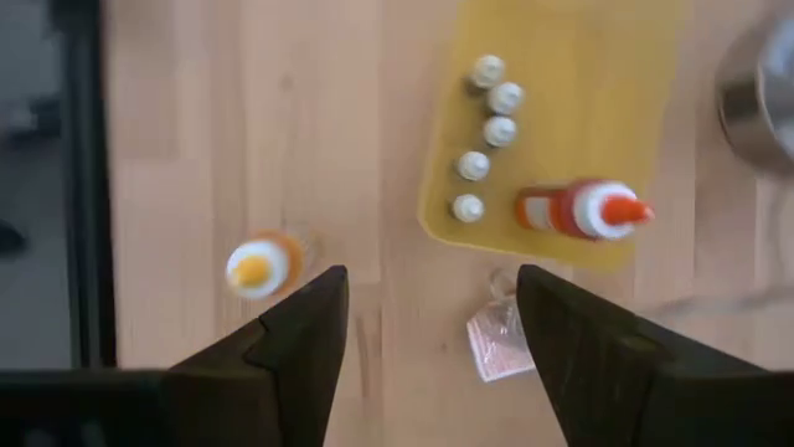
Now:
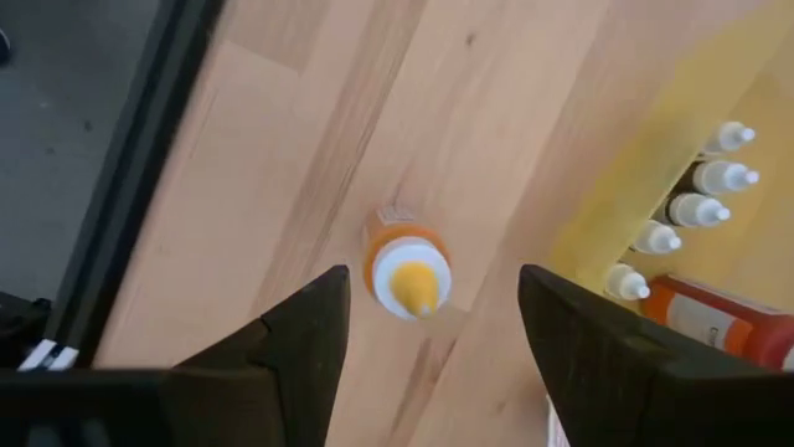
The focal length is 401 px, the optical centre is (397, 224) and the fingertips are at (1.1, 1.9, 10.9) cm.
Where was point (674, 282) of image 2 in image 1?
[526, 190]
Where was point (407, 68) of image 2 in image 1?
[251, 125]
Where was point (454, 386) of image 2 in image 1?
[399, 348]
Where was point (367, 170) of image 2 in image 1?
[255, 210]
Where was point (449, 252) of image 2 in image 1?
[340, 245]
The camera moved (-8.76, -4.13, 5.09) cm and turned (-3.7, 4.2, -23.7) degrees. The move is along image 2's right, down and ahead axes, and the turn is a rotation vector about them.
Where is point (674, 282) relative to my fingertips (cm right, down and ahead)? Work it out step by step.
Same point in image 1: (526, 190)
Lens distortion: small
With the camera's turn undone = (526, 190) rotated by (3.7, -4.2, 23.7) degrees = (503, 213)
Shift in x = 503 − 674 = -171 px
Pixels from centre = 503 − 397 = 106 px
Depth = (focal length × move right − pixels from centre × move ahead) / shift = (401 × (-8.76) − 106 × 5.09) / (-171) = (-3512.76 − 539.54) / (-171) = -4052.3 / (-171) = 23.7 cm
Right of the camera = (x − centre x) × depth / focal length = (674 − 397) × 23.7 / 401 = 16.4 cm
Down from the camera = (y − centre y) × depth / focal length = (282 − 224) × 23.7 / 401 = 3.4 cm
Offset = (right, down, depth) − fingertips = (16.4, 3.4, 23.7) − (1.1, 1.9, 10.9) = (15.3, 1.5, 12.8) cm
If I closed now, would that point be between the fingertips? no
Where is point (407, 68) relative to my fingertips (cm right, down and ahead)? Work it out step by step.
Same point in image 1: (251, 125)
Lens distortion: small
With the camera's turn undone = (251, 125) rotated by (3.7, -4.2, 23.7) degrees = (275, 35)
Shift in x = 275 − 407 = -132 px
Pixels from centre = 275 − 397 = -122 px
Depth = (focal length × move right − pixels from centre × move ahead) / shift = (401 × (-8.76) − (-122) × 5.09) / (-132) = (-3512.76 − (-620.98)) / (-132) = -2891.78 / (-132) = 21.9 cm
Right of the camera = (x − centre x) × depth / focal length = (407 − 397) × 21.9 / 401 = 0.5 cm
Down from the camera = (y − centre y) × depth / focal length = (68 − 224) × 21.9 / 401 = -8.5 cm
Offset = (right, down, depth) − fingertips = (0.5, -8.5, 21.9) − (1.1, 1.9, 10.9) = (-0.6, -10.4, 11.0) cm
If I closed now, would that point be between the fingertips? no
